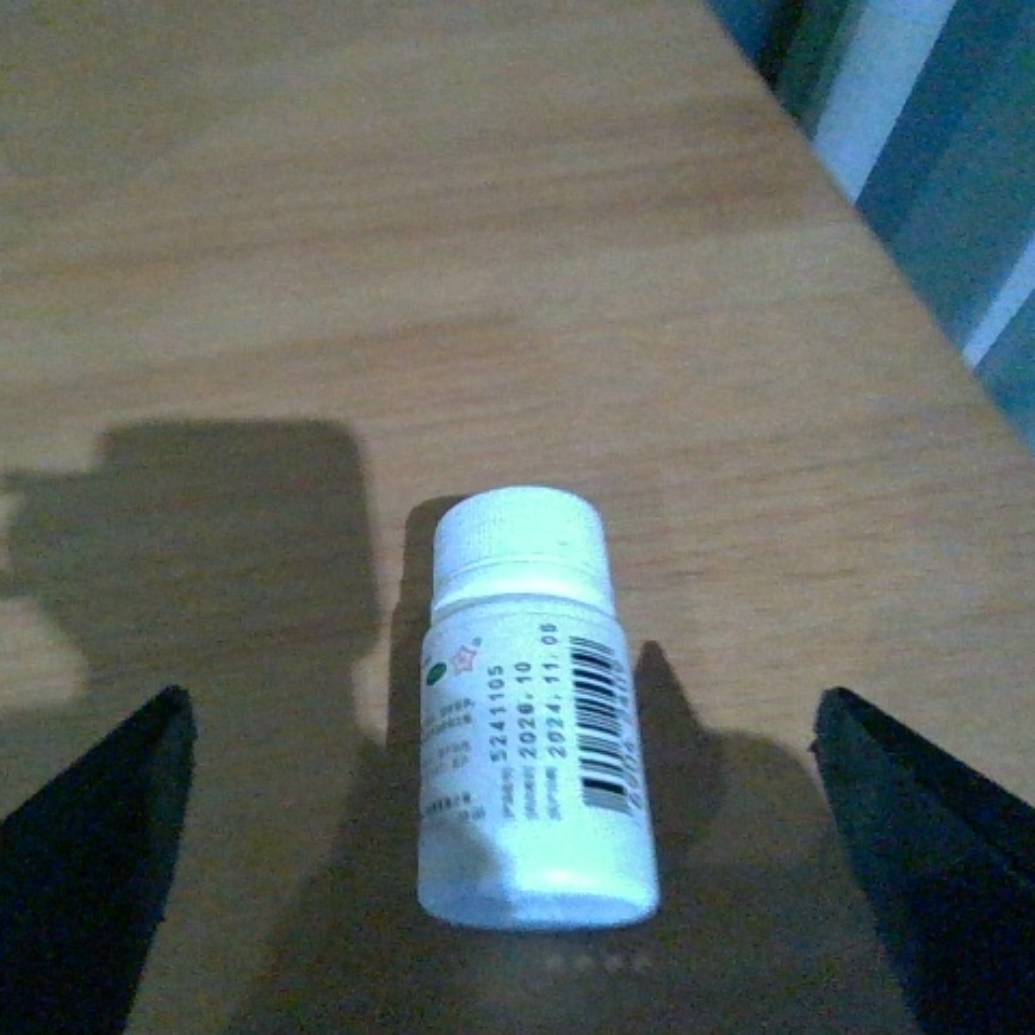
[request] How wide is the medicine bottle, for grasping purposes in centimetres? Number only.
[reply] 2.9
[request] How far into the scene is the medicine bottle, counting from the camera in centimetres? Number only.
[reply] 11.1
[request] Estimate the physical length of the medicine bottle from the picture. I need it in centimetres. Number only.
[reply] 6.3
